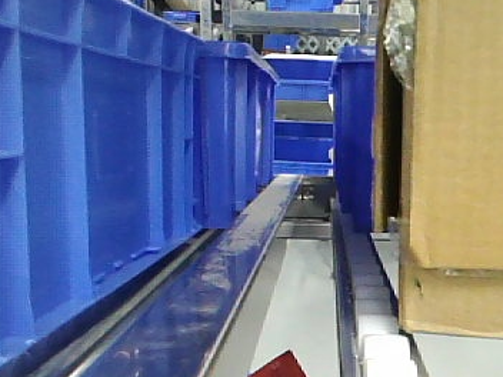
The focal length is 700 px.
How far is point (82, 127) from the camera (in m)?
0.35
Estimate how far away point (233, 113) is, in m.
0.67
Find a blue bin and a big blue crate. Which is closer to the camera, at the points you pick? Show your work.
Blue bin: pixel (353, 74), depth: about 63.9 cm
Big blue crate: pixel (36, 149), depth: about 31.6 cm
Depths: 31.6 < 63.9
Answer: big blue crate
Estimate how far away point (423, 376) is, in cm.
32.3
